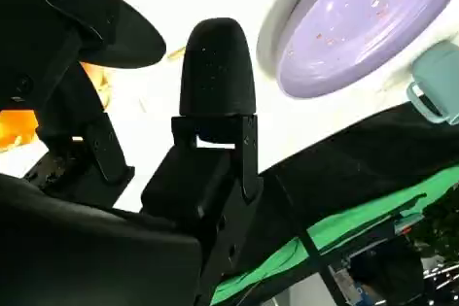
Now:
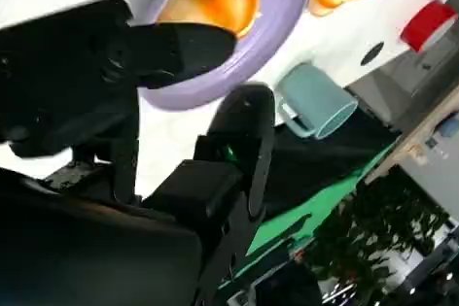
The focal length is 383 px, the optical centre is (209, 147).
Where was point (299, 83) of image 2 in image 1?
[433, 63]
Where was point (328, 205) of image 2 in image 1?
[446, 185]
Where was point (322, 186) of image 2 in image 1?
[442, 166]
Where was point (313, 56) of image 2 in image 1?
[454, 34]
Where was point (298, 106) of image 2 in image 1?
[430, 88]
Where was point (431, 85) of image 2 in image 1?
out of view
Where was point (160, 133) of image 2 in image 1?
[285, 116]
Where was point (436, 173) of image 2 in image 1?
out of view
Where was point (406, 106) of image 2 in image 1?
out of view
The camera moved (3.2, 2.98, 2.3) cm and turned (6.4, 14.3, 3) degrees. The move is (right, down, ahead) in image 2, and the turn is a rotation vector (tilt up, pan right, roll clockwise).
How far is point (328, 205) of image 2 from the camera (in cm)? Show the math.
Match in image 1: (446, 185)
Lens distortion: small
Without the rotation = (446, 185) rotated by (-6.4, -14.3, -3) degrees = (334, 213)
Parallax in y = 213 - 205 = 8 px, too small to triangulate
Depth by eye ≈ 121.5 cm
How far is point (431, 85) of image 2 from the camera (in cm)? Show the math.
Match in image 1: out of view, so can't triangulate
Depth by eye ≈ 184.3 cm
